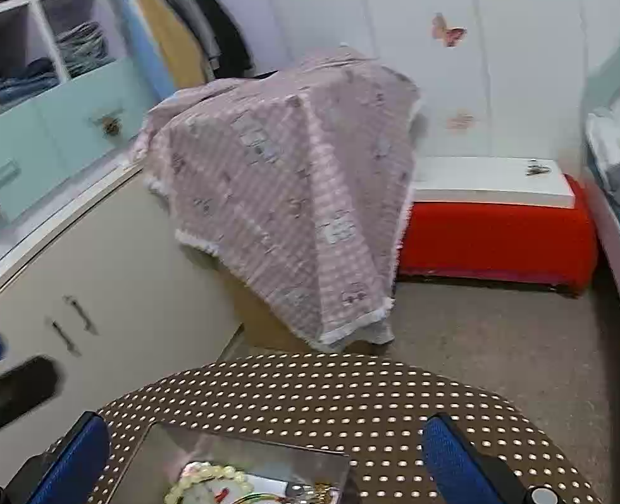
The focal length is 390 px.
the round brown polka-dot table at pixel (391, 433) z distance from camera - 26 centimetres
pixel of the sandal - Not visible
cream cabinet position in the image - (62, 288)
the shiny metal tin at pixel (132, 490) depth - 20 centimetres
